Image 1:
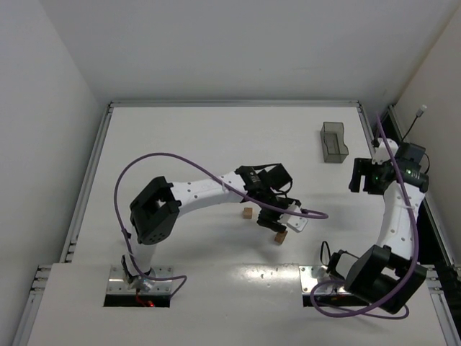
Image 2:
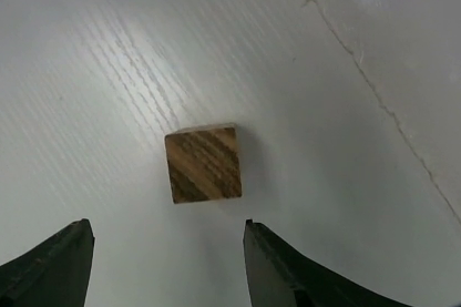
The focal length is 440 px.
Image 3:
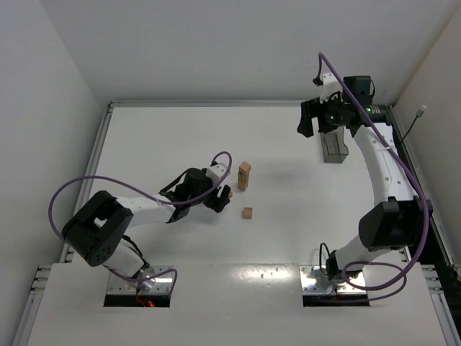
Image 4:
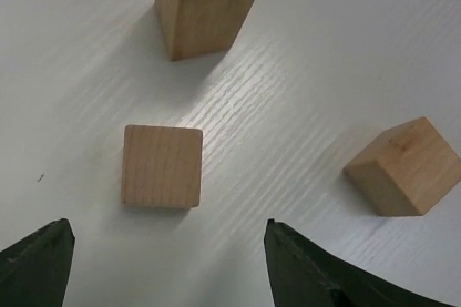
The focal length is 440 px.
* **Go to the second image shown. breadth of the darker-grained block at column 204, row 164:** 29 millimeters
